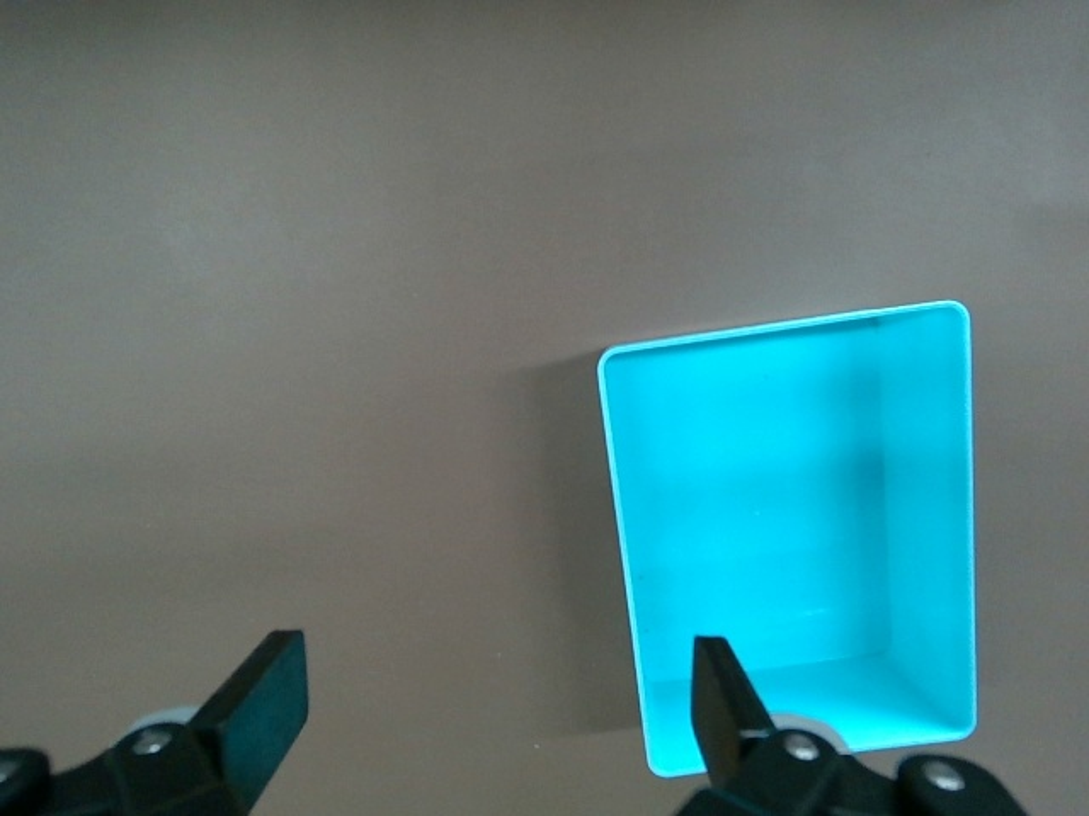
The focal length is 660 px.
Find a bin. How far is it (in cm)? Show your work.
Position in the image: (781, 512)
Opposite edges: (780, 324), (832, 730)
Span in the image = √((832 − 780)² + (730 − 324)²) = 409 px
Real span ≈ 31.8 cm
Depth = focal length × real span / span in the image = 660 × 31.8 / 409 = 51.3 cm
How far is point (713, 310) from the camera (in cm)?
51.7
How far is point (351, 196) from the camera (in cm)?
50.1
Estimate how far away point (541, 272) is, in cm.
51.1
